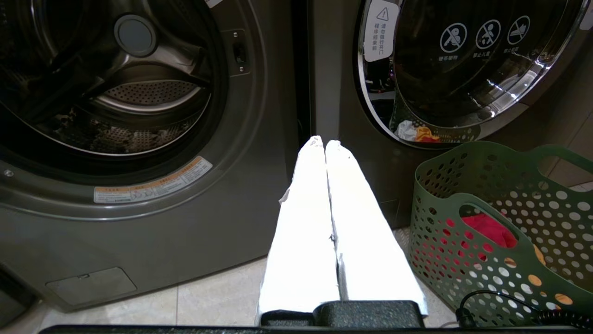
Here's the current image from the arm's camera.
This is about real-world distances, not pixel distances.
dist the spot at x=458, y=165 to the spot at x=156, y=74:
93.9 cm
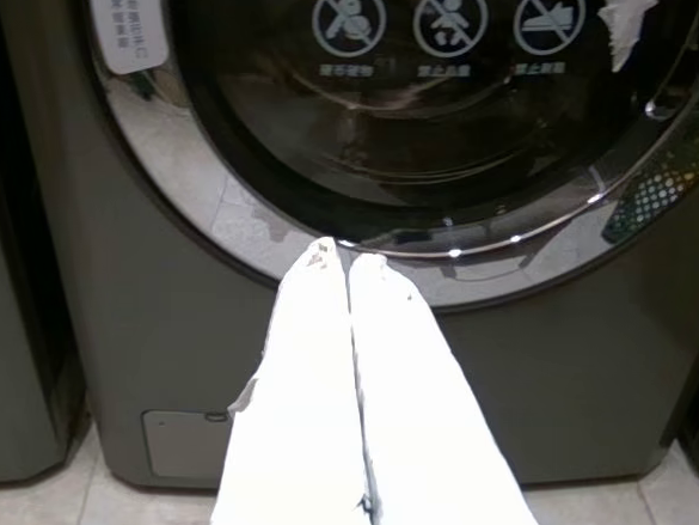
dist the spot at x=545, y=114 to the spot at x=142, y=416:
49.7 cm
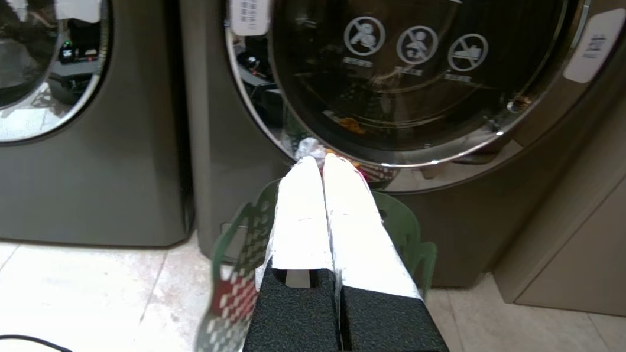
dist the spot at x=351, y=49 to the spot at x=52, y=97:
49.1 cm
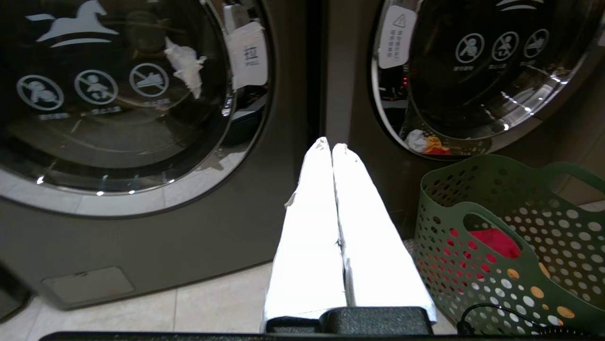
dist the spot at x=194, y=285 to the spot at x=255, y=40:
64.2 cm
